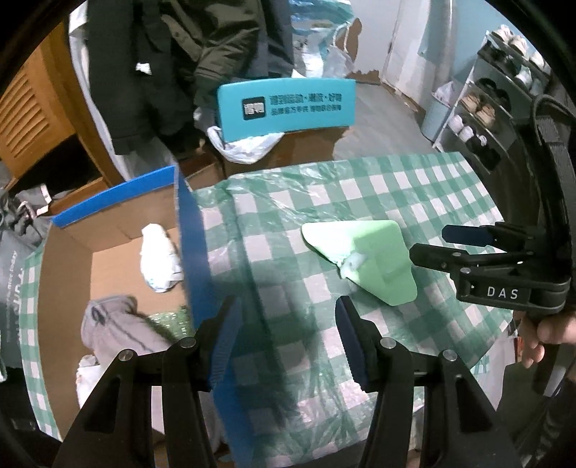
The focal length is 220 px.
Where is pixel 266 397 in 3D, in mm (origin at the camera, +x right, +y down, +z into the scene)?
(-23, 171, 199)

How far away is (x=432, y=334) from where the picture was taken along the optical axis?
24.2 centimetres

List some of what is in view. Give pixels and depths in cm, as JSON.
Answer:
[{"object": "crumpled white cloth wad", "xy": [158, 259], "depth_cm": 23.5}]

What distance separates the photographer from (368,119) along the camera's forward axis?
1102 mm

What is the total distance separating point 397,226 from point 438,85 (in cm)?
135.0

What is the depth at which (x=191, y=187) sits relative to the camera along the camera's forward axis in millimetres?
632

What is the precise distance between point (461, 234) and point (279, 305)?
21.5 centimetres

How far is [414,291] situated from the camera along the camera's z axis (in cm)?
28.0

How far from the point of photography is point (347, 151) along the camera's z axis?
3.075 ft

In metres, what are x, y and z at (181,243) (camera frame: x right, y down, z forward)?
(-0.086, 0.001, 0.166)

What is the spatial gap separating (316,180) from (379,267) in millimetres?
163

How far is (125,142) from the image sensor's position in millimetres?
378

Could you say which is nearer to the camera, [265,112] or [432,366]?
[432,366]

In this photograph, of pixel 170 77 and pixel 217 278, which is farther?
pixel 170 77

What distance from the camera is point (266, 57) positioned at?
0.371 metres

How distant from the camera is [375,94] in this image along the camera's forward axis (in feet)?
4.274

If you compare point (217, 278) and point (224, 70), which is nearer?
point (217, 278)

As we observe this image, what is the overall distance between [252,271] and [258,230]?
58 mm
